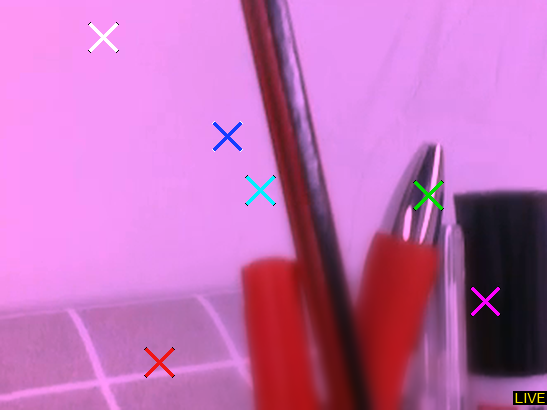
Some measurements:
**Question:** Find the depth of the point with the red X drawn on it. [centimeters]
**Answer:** 35.8 centimeters.

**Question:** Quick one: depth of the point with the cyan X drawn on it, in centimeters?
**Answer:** 38.9 centimeters.

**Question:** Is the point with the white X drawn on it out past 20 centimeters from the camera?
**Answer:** Yes.

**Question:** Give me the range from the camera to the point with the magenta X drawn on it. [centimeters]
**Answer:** 15.0 centimeters.

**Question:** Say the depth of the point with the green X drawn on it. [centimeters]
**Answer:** 15.1 centimeters.

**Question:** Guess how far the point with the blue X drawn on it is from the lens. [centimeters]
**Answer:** 36.9 centimeters.

